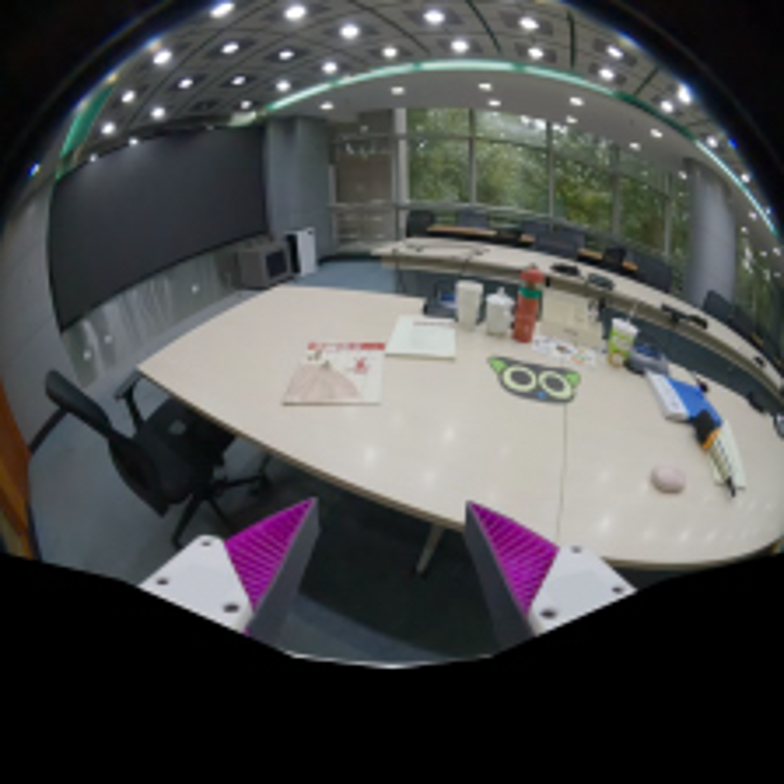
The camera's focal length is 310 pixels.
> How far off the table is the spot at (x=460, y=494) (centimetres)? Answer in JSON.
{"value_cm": 0.0}
